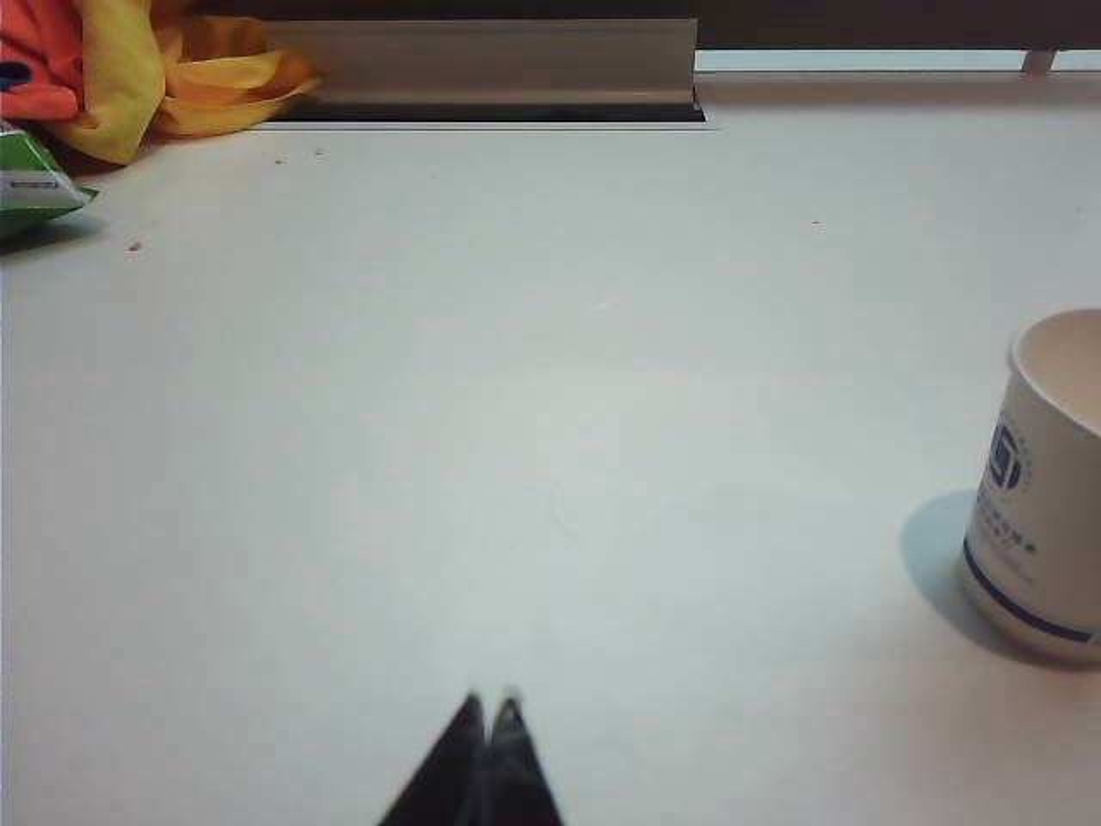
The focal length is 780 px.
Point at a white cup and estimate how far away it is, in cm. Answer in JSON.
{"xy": [1045, 491], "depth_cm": 20.6}
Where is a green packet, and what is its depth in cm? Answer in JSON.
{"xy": [31, 188], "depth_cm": 45.1}
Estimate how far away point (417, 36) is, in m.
0.675
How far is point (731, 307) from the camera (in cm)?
39.8
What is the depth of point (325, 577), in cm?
26.3
